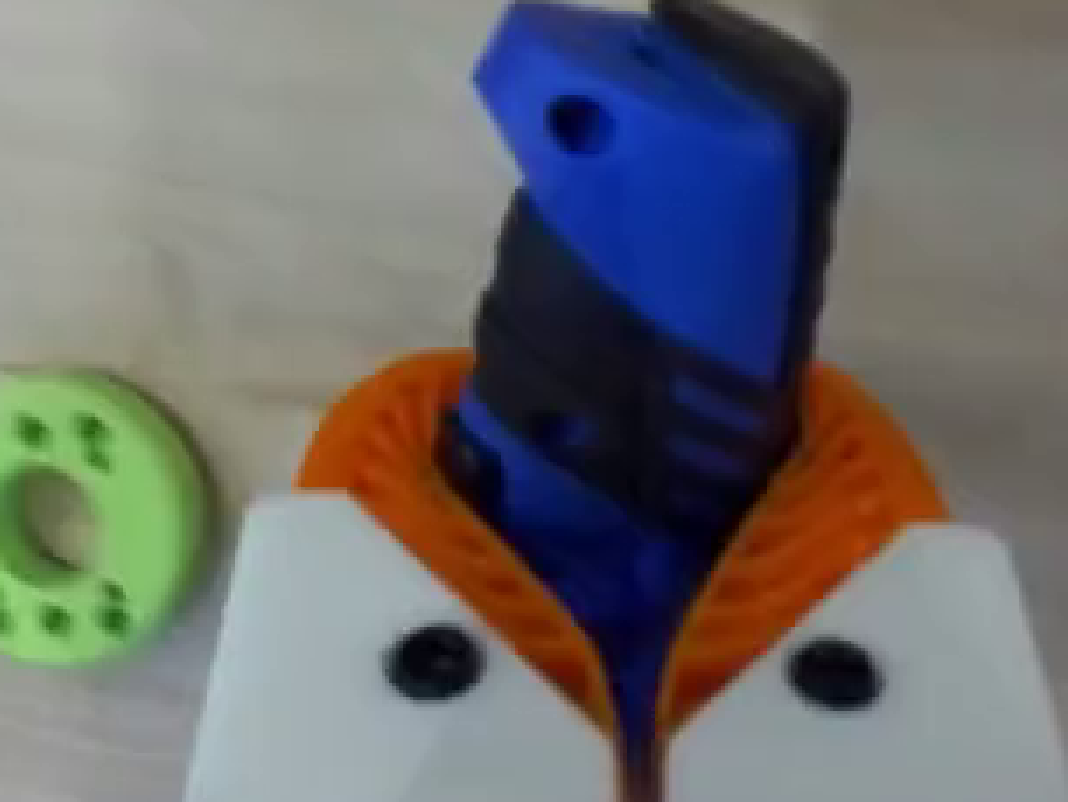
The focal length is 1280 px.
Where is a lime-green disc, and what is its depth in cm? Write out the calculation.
Location: (64, 432)
Edge pixels: (59, 372), (59, 663)
Apparent size = 663 − 372 = 291 px
Real size ≈ 9.0 cm
Depth = focal length × real size / apparent size = 1280 × 9.0 / 291 = 39.6 cm
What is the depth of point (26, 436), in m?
0.384
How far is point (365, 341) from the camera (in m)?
0.386
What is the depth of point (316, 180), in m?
0.381
